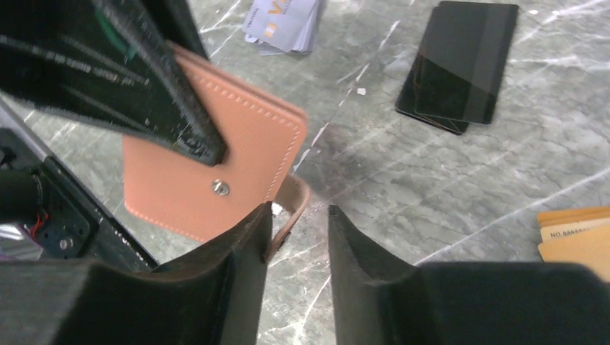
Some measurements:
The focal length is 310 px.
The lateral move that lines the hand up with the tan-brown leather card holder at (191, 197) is 2 in to the left.
